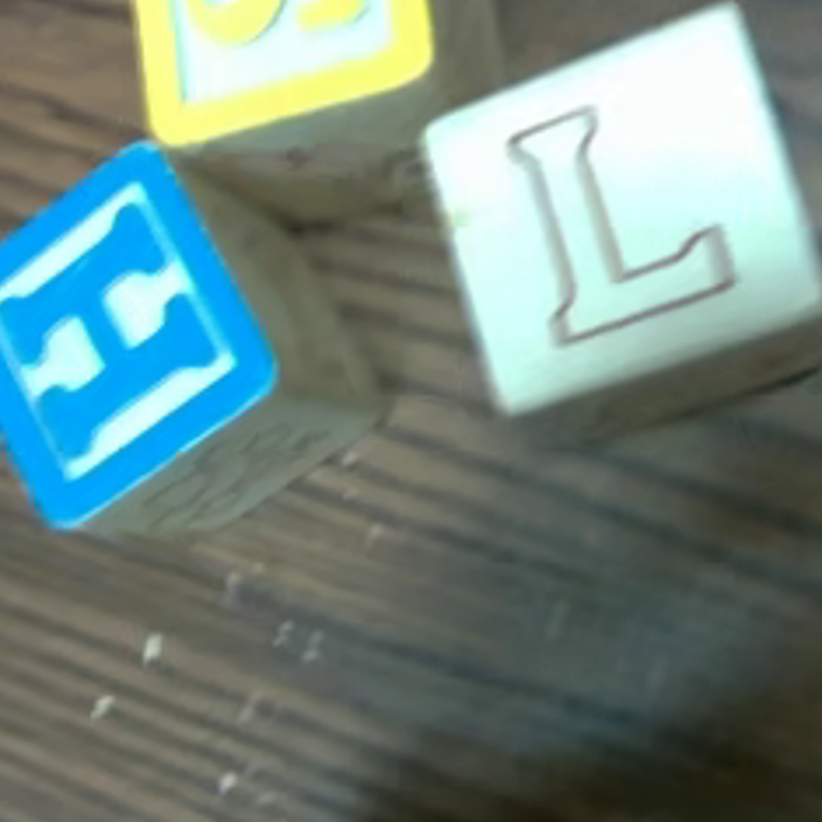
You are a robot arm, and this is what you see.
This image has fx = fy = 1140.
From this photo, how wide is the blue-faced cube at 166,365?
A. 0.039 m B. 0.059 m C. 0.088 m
A. 0.039 m
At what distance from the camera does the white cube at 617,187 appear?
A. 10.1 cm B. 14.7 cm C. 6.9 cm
A. 10.1 cm
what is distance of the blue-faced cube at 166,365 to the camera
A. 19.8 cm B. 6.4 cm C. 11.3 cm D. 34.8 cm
C. 11.3 cm
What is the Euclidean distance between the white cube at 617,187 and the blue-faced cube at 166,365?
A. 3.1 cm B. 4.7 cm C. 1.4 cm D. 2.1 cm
B. 4.7 cm
